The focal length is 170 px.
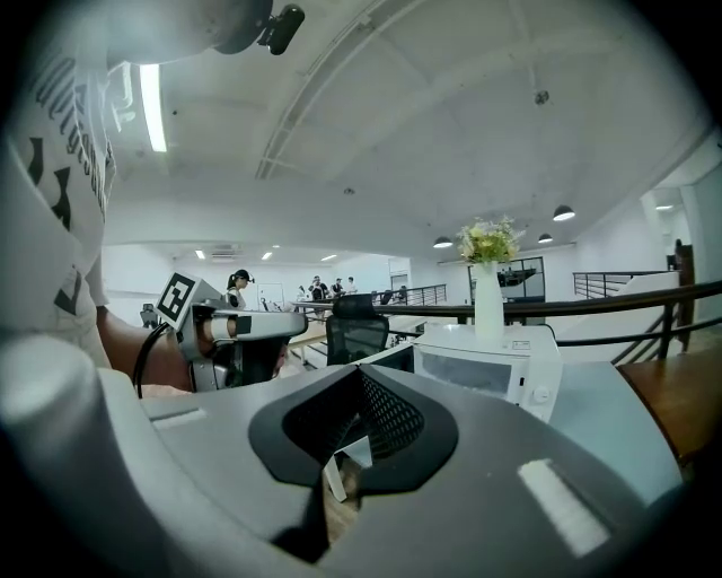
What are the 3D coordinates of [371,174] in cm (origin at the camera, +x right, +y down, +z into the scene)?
(19.6, -224.7, 304.7)

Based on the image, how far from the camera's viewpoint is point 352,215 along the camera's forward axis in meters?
3.762

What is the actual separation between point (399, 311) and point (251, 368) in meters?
1.248

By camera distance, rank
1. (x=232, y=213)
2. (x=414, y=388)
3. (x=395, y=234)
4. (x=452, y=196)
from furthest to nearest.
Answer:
(x=395, y=234) > (x=452, y=196) > (x=232, y=213) > (x=414, y=388)

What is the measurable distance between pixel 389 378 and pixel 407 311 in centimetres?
126.8

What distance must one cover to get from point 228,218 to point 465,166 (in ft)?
15.201

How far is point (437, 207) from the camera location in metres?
4.065

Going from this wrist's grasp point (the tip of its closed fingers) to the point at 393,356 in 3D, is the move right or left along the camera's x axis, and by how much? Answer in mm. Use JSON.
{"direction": "right", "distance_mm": 100}

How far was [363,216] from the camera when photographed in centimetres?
389.7

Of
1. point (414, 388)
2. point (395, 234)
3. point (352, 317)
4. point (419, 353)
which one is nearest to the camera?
point (414, 388)

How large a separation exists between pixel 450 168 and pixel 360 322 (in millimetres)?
3496

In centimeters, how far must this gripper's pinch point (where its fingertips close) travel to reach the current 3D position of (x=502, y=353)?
44.8

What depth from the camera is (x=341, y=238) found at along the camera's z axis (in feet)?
12.552

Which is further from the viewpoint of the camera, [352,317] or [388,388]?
[352,317]

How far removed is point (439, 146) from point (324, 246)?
2988mm

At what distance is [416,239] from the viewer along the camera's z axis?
498.4 centimetres

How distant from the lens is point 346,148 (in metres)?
2.386

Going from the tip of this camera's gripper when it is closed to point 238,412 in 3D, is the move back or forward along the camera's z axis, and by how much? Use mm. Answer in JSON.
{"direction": "back", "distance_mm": 55}

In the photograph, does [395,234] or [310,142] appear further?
[395,234]

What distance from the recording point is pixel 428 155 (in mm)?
2502

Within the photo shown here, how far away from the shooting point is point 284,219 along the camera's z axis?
3138 mm

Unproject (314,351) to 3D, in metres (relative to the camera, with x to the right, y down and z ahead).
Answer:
(-0.843, 1.142, 2.861)

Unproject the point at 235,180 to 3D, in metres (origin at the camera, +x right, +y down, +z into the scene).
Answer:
(-2.359, -1.996, 2.446)

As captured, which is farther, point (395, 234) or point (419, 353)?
point (395, 234)

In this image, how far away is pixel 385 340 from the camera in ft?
3.444

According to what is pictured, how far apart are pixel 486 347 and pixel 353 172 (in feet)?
11.694

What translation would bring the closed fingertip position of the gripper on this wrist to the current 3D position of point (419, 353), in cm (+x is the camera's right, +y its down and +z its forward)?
(19.8, 17.0, 42.8)
